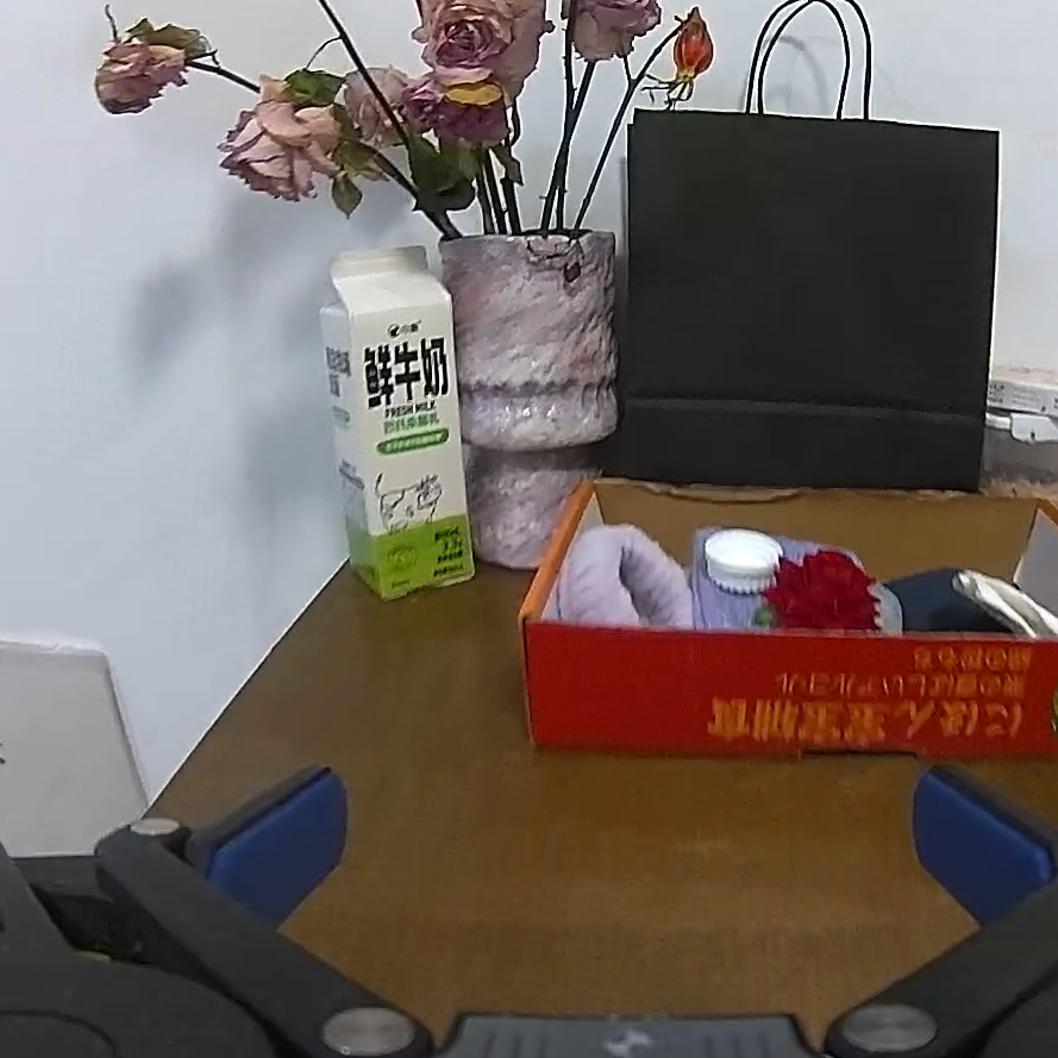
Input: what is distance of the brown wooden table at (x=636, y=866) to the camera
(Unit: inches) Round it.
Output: around 14 inches
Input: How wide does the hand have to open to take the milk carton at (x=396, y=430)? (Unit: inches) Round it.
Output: around 3 inches
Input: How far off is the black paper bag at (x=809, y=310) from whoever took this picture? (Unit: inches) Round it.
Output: around 23 inches
